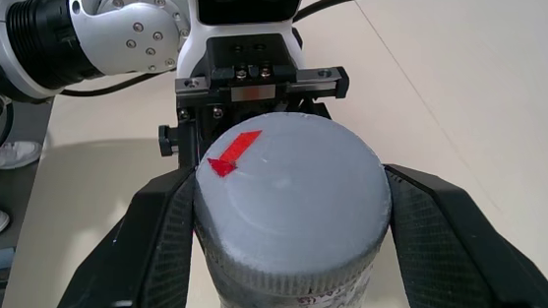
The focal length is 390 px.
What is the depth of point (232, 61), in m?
0.163
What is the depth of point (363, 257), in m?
0.084
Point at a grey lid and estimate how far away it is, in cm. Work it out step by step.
Position in the image: (293, 222)
Opposite edges: (196, 200), (389, 208)
Apparent size = √((389 - 196)² + (208 - 200)²) = 193 px
Real size ≈ 4.6 cm
Depth = focal length × real size / apparent size = 390 × 4.6 / 193 = 9.3 cm
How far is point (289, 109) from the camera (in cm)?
17.9
